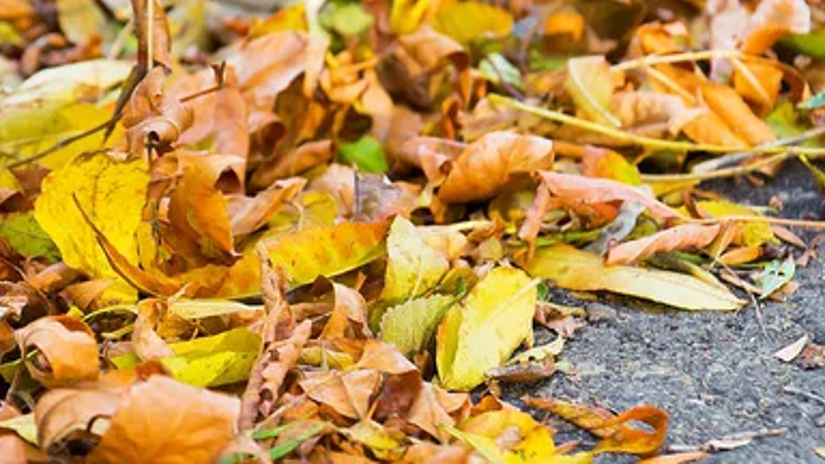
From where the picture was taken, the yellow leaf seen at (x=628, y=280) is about 89.4 cm away.
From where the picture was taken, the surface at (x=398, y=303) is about 86.2 cm away.
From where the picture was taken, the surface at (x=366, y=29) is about 108.3 cm away.
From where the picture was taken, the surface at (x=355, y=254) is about 87.2 cm away.
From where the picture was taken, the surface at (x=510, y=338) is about 85.1 cm away.
